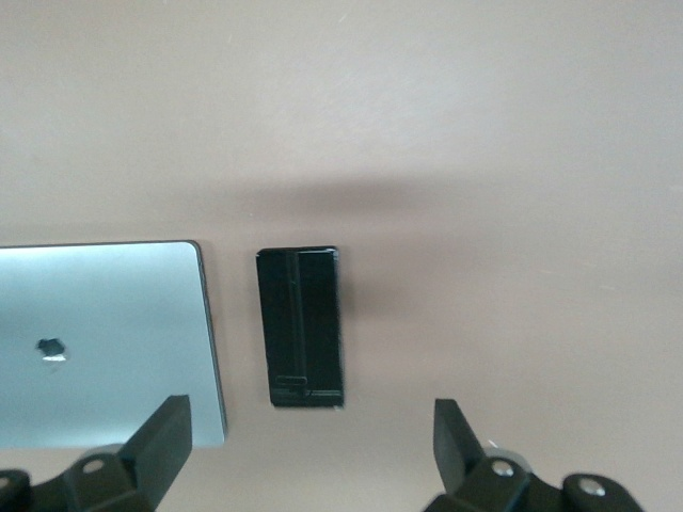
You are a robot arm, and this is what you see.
Are my fingertips within 0.098 meters of the phone at (303, 331)? Format: JSON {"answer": false}
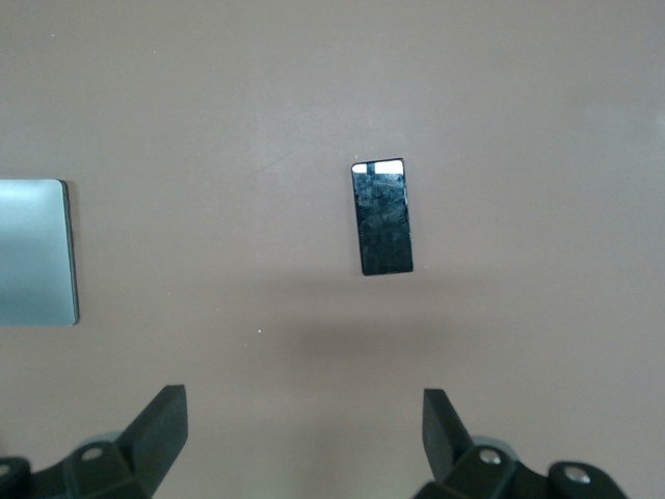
Are my fingertips within 1 meter of the phone at (382, 216)? Format: JSON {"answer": true}
